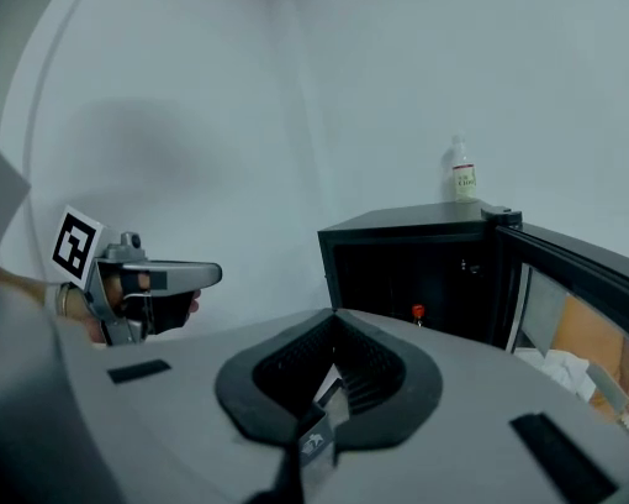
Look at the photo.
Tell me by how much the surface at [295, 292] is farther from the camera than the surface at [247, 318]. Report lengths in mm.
The surface at [295, 292] is more remote from the camera than the surface at [247, 318] by 170 millimetres.
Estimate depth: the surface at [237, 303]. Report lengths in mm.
From the lens, the surface at [237, 303] is about 634 millimetres away.
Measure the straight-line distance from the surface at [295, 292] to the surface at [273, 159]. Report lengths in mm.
The distance separating the surface at [295, 292] and the surface at [273, 159] is roughly 576 millimetres.
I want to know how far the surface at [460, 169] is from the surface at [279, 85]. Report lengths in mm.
The actual distance between the surface at [460, 169] and the surface at [279, 85] is close to 888 millimetres.
